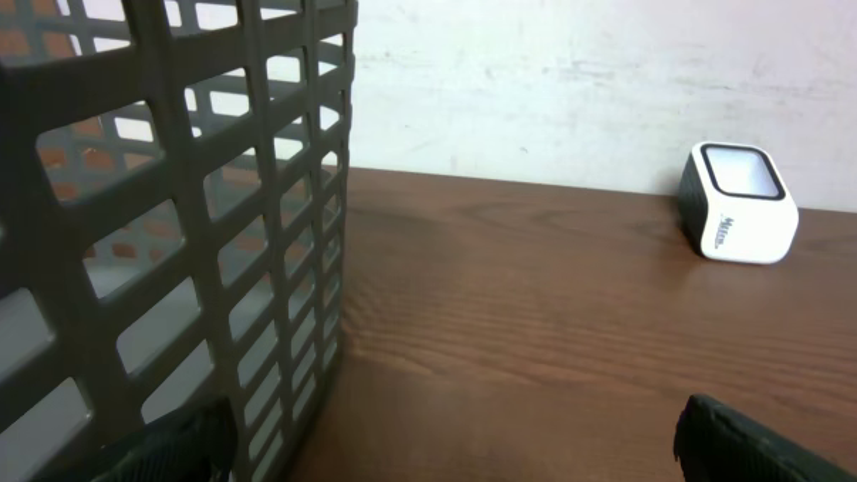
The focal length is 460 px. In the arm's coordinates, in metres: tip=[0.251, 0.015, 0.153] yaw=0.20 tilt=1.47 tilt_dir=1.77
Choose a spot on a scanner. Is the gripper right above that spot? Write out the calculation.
Scanner: at (736, 204)
Where the gripper would land: below the image
Error right in the image ≈ 0.276 m
Error up in the image ≈ 0.339 m
Image right, in the arm's axes = (cos(yaw), sin(yaw)) = (cos(0.20), sin(0.20)) = (0.980, 0.199)
Image up, in the arm's axes = (-sin(yaw), cos(yaw)) = (-0.199, 0.980)
Move = error right × image right + error up × image up = 0.276 × (0.980, 0.199) + 0.339 × (-0.199, 0.980) = (0.203, 0.387) m
New position = tip + move = (0.251, 0.015) + (0.203, 0.387) = (0.454, 0.402) m
Distance to move = √(0.203² + 0.387²) = 0.437 m
Lined up (within 0.02 m)? 0.437 ≥ 0.02, so no
